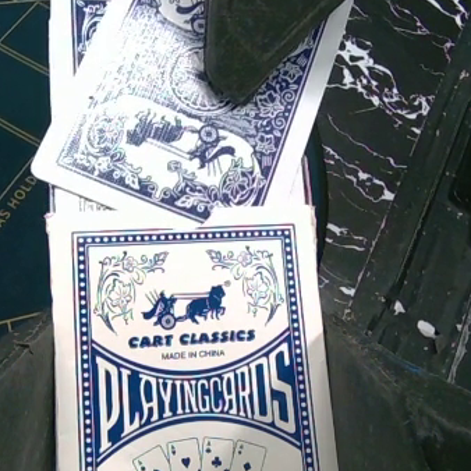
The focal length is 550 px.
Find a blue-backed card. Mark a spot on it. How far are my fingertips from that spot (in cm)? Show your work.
Where the fingertips would meet: pixel (194, 323), depth ≈ 14.9 cm
Blue-backed card: pixel (145, 140), depth ≈ 13.7 cm
Ahead = object depth - fingertip depth = 13.7 - 14.9 = -1.2 cm
Right of the fingertips ≈ -1.2 cm
Down from the fingertips ≈ -4.7 cm
Distance = √(ahead² + right² + down²) = √((-1.2)² + (-1.2)² + (-4.7)²) = 5.0 cm
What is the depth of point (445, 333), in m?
0.46
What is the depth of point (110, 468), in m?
0.06
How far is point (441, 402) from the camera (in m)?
0.09
